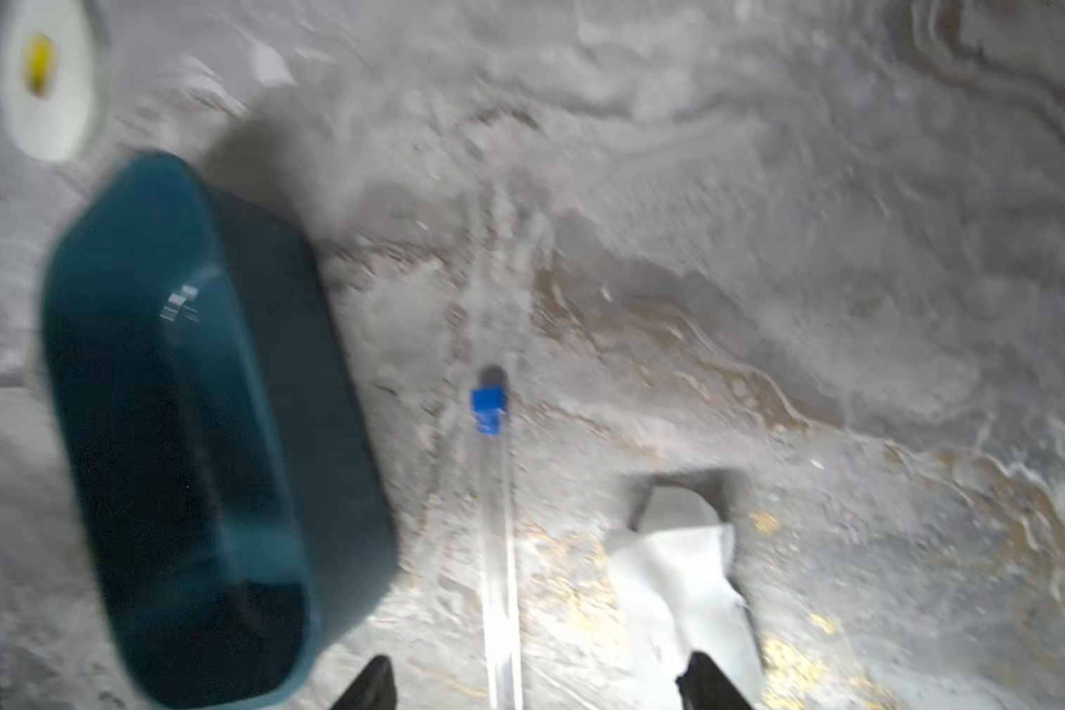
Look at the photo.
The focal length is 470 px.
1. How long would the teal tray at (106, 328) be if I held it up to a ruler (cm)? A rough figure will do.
around 24 cm
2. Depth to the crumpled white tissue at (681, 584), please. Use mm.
Close to 182 mm.
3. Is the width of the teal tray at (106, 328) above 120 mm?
yes
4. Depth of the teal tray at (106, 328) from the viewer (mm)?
Its depth is about 281 mm.
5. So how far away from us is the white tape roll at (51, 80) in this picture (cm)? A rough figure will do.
Roughly 36 cm from the viewpoint.
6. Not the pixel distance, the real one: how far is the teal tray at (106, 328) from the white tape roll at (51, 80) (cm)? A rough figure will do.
That's roughly 23 cm.
